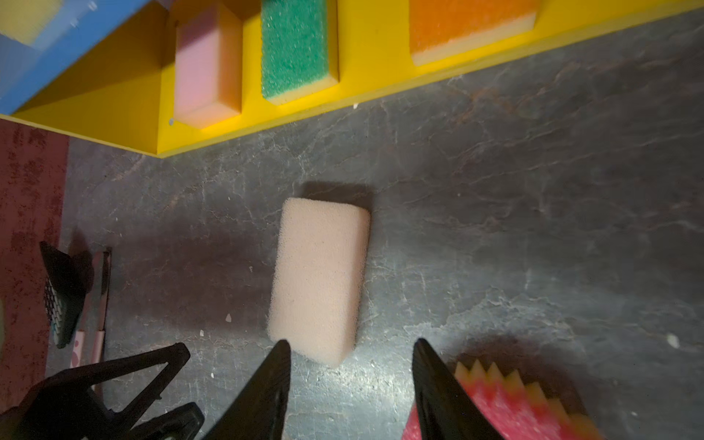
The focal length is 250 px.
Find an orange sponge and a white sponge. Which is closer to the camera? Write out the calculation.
Orange sponge: at (453, 26), depth ≈ 15.4 cm
White sponge: at (323, 235), depth ≈ 18.6 cm
Depths: 15.4 < 18.6
Closer to the camera: orange sponge
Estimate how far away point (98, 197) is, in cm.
43.1
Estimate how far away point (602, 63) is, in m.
0.143
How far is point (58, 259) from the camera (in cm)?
42.7
